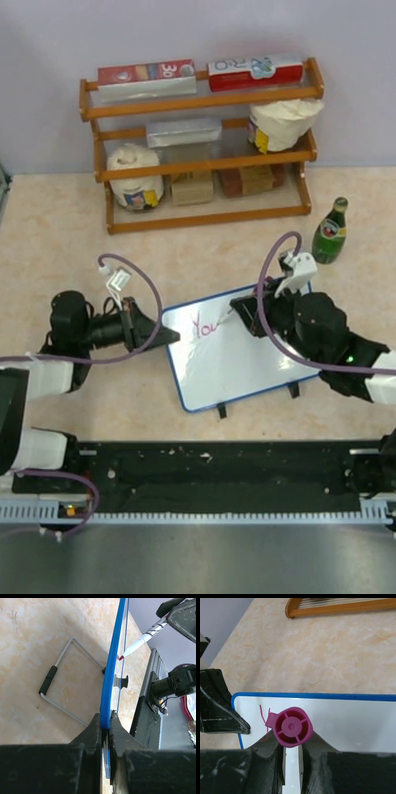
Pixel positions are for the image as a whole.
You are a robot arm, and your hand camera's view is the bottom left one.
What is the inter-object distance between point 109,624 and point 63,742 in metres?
0.38

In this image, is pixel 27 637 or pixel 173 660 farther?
pixel 173 660

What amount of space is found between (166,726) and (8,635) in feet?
1.79

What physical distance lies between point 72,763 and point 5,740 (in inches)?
7.13

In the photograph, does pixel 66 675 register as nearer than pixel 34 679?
No

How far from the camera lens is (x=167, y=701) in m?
0.68

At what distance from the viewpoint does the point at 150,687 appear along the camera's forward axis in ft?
1.78

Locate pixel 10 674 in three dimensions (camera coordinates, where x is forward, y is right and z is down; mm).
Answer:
(207, -112, -27)

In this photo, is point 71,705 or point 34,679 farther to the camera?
point 71,705

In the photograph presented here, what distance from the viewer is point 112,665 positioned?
4.13 inches

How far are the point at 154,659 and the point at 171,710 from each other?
9.43 inches

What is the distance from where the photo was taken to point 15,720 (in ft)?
0.64

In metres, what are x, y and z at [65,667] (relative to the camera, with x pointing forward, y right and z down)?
(0.286, -0.057, -0.051)

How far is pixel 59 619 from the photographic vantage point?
312mm

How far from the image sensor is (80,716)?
276 millimetres

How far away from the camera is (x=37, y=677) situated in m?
0.24

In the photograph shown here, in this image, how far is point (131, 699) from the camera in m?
0.44
